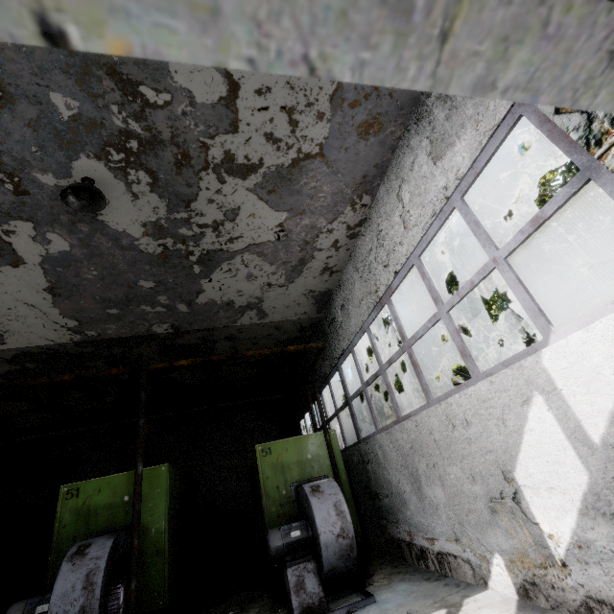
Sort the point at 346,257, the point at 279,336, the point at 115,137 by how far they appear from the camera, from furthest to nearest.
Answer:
the point at 279,336, the point at 346,257, the point at 115,137

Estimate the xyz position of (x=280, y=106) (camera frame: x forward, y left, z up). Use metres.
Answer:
(4.74, 0.41, 3.10)

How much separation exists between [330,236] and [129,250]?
4.47m

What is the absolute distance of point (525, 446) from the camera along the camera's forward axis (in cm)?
381

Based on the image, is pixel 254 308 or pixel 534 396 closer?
pixel 534 396

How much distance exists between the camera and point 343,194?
648cm

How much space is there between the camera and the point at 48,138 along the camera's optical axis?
4.43m

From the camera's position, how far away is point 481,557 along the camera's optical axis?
4.68 m

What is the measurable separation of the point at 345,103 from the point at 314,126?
596 millimetres

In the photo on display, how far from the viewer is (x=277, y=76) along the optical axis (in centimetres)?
439

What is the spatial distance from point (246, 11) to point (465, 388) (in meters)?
5.34

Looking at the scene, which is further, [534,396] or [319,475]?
[319,475]

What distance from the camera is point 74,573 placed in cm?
466

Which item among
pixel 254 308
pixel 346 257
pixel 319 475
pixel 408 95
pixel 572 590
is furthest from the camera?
pixel 254 308

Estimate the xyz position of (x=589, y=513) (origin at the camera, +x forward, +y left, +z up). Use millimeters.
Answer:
(3178, -2925, -2140)

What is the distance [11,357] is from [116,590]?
7190 millimetres

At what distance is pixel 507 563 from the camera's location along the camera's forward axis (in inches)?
167

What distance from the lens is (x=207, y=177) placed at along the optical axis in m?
5.49

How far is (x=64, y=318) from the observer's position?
792 centimetres

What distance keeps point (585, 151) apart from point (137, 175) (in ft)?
19.7

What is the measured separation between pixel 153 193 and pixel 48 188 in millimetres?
1553

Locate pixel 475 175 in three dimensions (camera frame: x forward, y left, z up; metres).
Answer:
(4.21, -2.31, 1.81)

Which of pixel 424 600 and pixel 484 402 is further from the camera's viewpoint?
pixel 424 600
